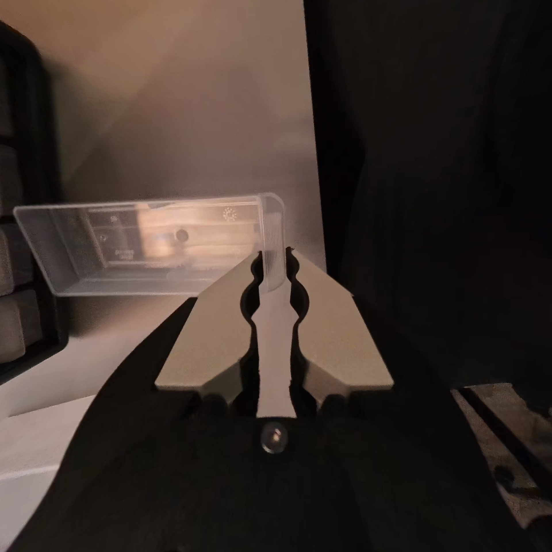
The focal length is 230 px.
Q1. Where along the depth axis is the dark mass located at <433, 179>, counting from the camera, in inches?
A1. Roughly 6.9 inches from the viewpoint.

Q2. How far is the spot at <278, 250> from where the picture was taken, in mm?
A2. About 145 millimeters from the camera.

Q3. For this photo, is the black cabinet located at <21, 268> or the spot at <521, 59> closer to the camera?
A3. The spot at <521, 59> is closest.

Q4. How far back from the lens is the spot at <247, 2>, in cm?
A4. It's about 16.0 centimeters away.

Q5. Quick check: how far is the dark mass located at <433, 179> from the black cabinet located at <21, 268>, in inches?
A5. About 13.5 inches apart.

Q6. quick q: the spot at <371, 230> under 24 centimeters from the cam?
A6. yes

